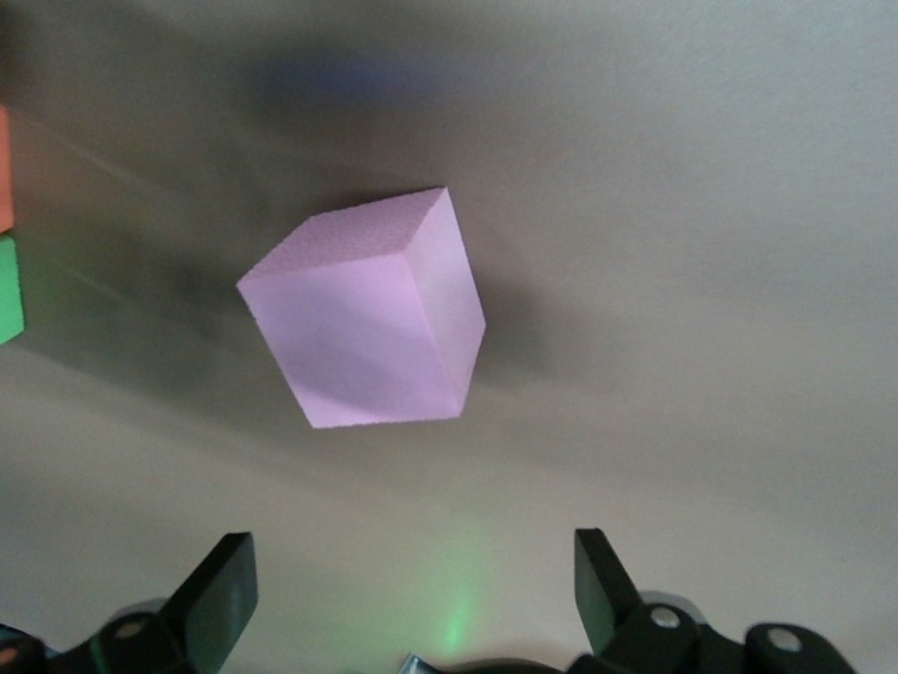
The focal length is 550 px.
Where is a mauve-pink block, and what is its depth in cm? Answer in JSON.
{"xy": [368, 316], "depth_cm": 16.7}
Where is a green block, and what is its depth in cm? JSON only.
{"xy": [9, 288], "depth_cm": 26.8}
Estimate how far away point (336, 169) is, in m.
0.21
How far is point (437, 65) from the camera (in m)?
0.18
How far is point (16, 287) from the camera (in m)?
0.27
